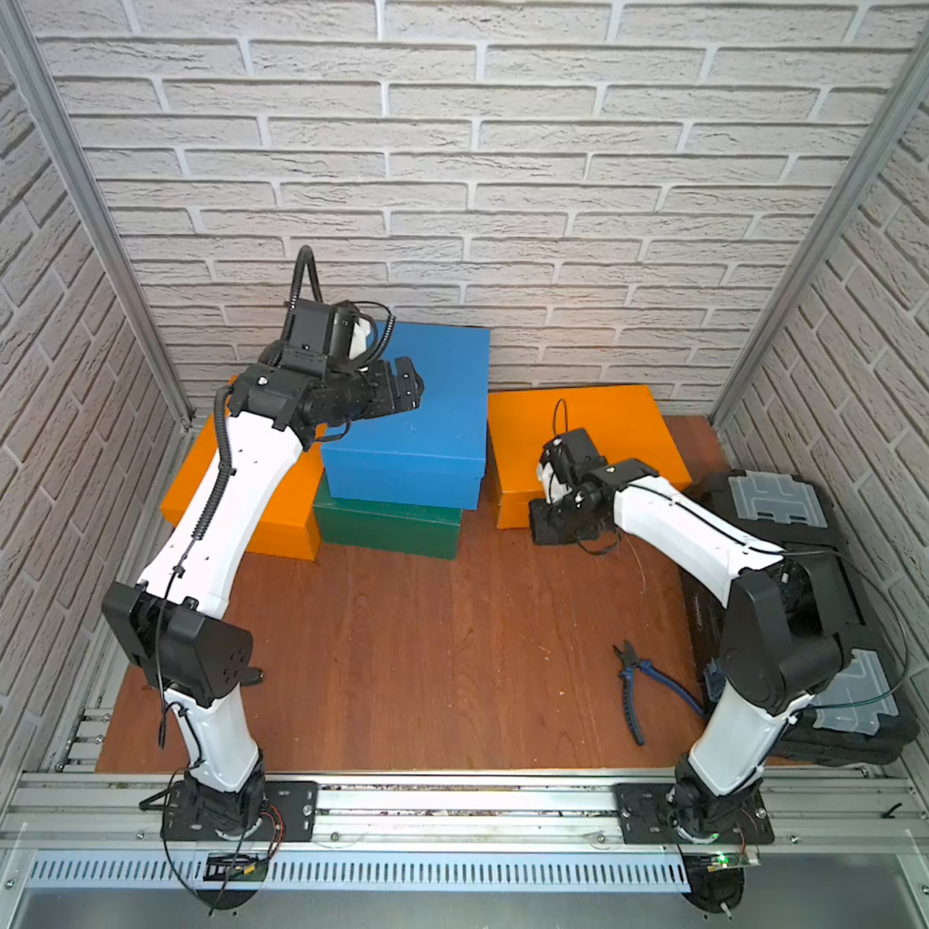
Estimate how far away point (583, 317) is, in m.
1.093
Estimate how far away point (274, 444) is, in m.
0.509
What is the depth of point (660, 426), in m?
1.062
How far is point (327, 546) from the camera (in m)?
1.024
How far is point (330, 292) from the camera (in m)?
1.047
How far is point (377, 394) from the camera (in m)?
0.687
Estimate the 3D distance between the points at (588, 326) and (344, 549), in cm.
64.4
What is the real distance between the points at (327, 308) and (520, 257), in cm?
55.2
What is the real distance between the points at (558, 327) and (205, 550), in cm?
85.6
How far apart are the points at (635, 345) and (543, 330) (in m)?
0.200
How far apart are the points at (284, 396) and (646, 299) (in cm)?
81.0
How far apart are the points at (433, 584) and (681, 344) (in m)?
0.698
